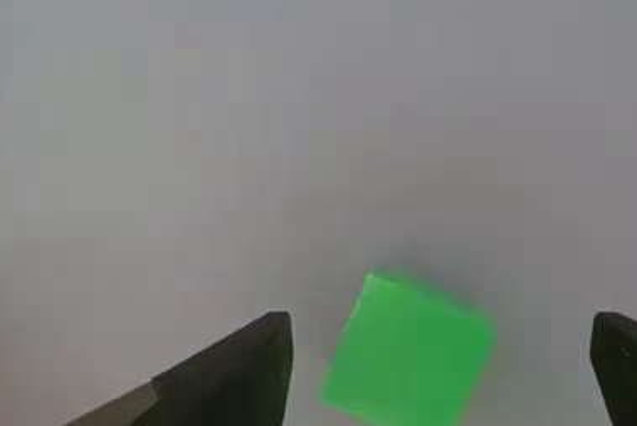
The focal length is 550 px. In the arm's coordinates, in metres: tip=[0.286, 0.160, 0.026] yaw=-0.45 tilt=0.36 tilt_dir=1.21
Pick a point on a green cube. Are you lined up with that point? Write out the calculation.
Green cube: at (407, 359)
Where the gripper would land: (442, 338)
Offset right in the picture ~ -0.008 m
Offset up in the picture ~ -0.005 m
Picture right, in the arm's axes = (cos(yaw), sin(yaw)) = (cos(-0.45), sin(-0.45)) = (0.900, -0.435)
Picture up, in the arm's axes = (-sin(yaw), cos(yaw)) = (0.435, 0.900)
Move = offset right * picture right + offset up * picture up = -0.008 * (0.900, -0.435) + (-0.005) * (0.435, 0.900) = (-0.009, -0.001) m
Target = tip + move = (0.286, 0.160) + (-0.009, -0.001) = (0.277, 0.159) m
Distance to move = sqrt((-0.009)**2 + (-0.001)**2) = 0.009 m
Lined up (within 0.02 m)? 0.009 < 0.02, so yes
